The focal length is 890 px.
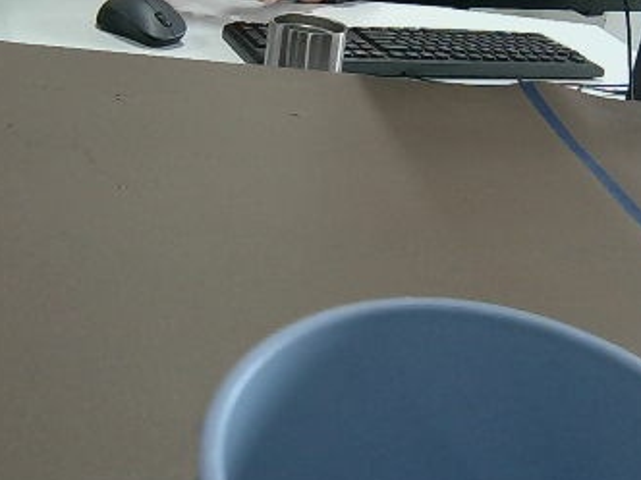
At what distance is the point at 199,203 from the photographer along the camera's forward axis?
1.362 feet

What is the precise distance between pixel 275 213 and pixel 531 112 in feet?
0.826

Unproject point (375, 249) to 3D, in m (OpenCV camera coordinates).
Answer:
(0.025, 0.004, 0.396)

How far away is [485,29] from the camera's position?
112.3 cm

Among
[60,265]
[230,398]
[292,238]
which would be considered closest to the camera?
[230,398]

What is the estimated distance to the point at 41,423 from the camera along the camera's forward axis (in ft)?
0.904

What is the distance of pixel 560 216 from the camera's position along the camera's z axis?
45.3 centimetres

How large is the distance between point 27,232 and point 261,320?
0.356 ft

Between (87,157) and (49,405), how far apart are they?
18.7 centimetres

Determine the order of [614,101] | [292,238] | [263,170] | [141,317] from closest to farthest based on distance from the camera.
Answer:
[141,317] < [292,238] < [263,170] < [614,101]

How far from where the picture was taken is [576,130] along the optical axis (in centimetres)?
57.4

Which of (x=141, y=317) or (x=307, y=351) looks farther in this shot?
(x=141, y=317)

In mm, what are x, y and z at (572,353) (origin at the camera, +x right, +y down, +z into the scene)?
(48, 22, 170)

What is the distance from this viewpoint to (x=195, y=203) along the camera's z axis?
0.415 meters

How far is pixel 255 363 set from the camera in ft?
0.509

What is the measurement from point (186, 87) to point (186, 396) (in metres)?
0.293

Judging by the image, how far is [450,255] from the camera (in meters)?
0.402

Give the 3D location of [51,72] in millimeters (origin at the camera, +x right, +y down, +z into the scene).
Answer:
(-159, -100, 537)

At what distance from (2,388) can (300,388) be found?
0.154 meters

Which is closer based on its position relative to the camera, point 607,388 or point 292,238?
point 607,388

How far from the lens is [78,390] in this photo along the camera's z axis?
0.291m

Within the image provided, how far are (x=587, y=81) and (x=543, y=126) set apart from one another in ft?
1.714

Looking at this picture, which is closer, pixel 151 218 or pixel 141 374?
pixel 141 374
